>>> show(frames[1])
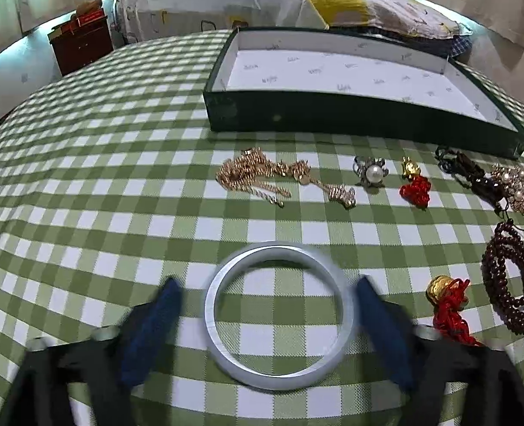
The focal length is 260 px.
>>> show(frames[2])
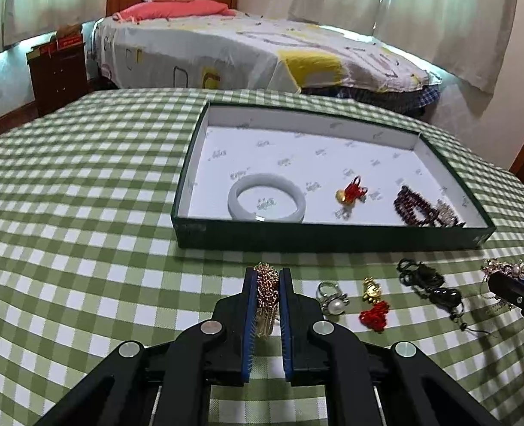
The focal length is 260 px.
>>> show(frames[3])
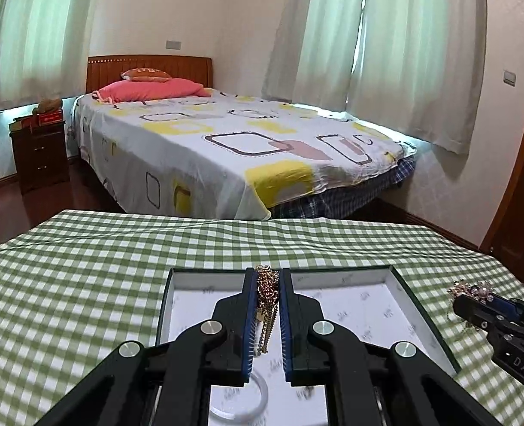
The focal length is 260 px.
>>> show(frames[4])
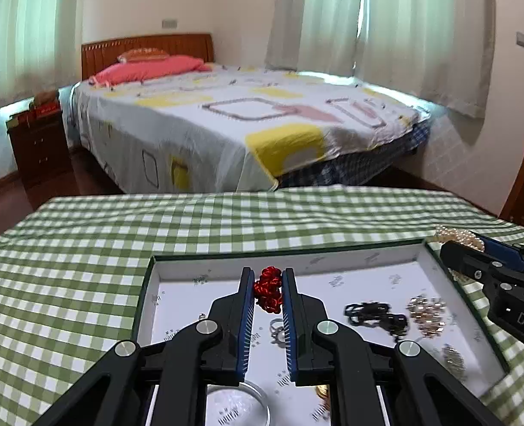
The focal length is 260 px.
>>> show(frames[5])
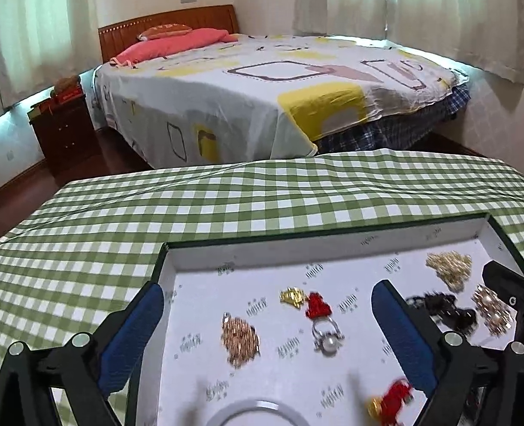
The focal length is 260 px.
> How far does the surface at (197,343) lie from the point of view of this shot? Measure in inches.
7 inches
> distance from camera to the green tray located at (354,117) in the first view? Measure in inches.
7 inches
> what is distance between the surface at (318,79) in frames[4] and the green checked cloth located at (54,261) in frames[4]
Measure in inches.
69 inches
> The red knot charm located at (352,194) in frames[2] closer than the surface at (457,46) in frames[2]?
yes
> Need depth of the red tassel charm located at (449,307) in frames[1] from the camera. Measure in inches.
4 inches
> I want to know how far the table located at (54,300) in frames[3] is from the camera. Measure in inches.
10 inches
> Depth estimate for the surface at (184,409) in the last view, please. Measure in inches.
5 inches
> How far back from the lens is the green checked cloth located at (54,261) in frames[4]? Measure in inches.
11 inches
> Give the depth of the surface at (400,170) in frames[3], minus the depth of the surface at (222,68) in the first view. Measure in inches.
45 inches
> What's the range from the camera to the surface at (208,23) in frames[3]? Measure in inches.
90 inches
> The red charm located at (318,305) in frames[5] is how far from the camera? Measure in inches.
7 inches
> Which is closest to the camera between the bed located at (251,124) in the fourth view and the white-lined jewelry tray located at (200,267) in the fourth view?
the white-lined jewelry tray
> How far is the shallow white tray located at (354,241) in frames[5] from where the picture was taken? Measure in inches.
9 inches
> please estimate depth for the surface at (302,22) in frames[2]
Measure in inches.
68 inches
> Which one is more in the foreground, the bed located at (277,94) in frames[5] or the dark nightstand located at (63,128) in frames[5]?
the bed
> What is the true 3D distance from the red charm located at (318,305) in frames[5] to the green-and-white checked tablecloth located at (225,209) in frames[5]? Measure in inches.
6 inches
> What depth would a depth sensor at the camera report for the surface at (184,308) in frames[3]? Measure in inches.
12 inches
